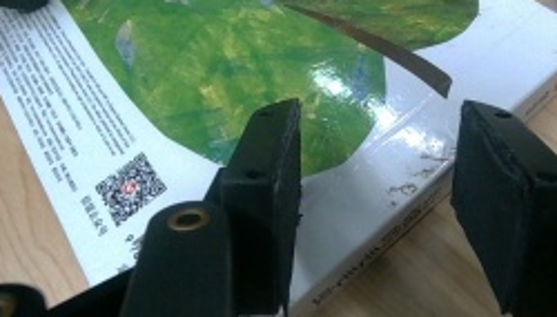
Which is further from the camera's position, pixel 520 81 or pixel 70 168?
pixel 70 168

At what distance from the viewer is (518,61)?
3.91 inches

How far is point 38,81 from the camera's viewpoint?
0.510ft

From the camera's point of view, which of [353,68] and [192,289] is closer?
[192,289]

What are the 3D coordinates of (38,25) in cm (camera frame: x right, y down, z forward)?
(-8.1, -4.5, 17.0)

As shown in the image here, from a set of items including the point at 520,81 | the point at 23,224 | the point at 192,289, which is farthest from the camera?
the point at 23,224

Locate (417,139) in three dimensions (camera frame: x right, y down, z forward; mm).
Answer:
(29, -4, 97)

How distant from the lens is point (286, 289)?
7.8 cm

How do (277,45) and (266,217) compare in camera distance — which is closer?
(266,217)

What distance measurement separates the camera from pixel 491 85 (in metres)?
0.098

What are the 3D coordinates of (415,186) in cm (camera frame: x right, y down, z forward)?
(2.7, 0.5, 9.3)

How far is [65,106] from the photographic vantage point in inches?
5.63

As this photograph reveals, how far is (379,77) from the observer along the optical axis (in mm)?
108

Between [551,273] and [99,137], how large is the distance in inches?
4.22

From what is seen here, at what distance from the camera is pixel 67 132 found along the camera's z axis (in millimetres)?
136

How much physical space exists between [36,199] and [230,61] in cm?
7.1

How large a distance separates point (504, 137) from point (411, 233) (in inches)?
1.82

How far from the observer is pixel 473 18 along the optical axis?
0.110 m

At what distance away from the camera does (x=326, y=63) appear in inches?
4.52

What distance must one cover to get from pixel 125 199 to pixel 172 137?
0.018 meters

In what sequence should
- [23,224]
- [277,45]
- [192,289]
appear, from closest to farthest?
[192,289], [277,45], [23,224]
